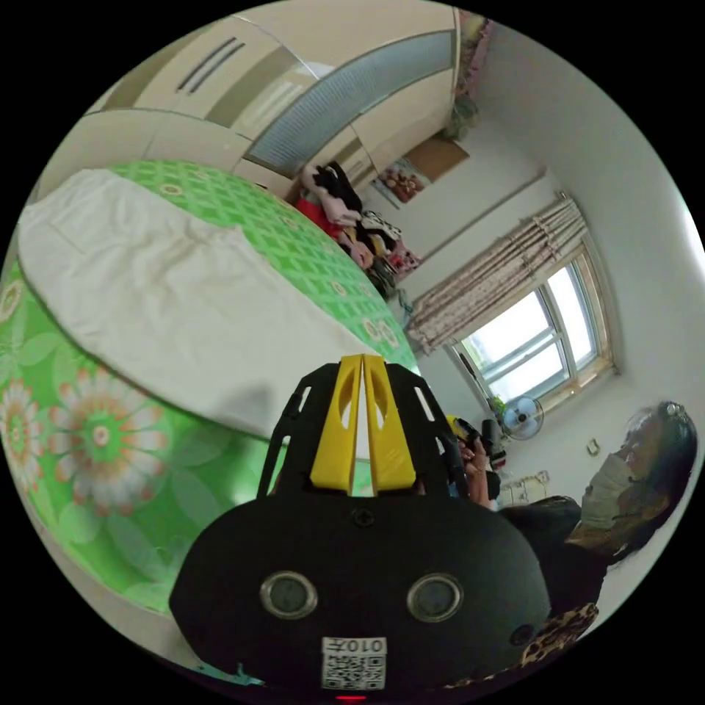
From the lens, the point at x=217, y=266 is about 0.9 ft away.
The range from the camera to the point at x=384, y=337 is 2.3 ft.
The camera sees the point at x=368, y=218 at a depth of 5.4 ft.
